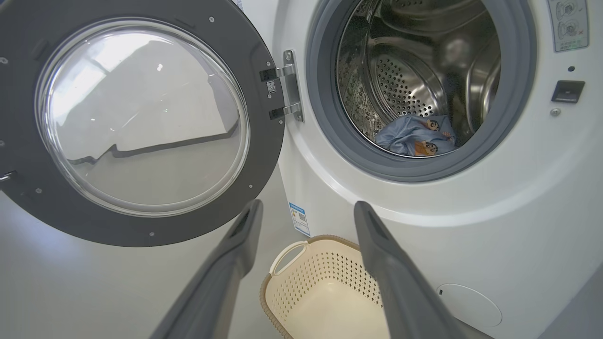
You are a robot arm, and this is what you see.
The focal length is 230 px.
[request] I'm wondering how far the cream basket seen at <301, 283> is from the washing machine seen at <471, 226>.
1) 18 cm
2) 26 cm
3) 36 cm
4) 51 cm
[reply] 3)
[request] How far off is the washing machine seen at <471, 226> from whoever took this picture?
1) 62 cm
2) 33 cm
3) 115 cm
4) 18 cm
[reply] 2)
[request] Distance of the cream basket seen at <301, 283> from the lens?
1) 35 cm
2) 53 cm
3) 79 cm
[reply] 2)
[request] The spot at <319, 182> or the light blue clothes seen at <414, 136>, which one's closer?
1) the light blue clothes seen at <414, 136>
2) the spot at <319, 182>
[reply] 1)
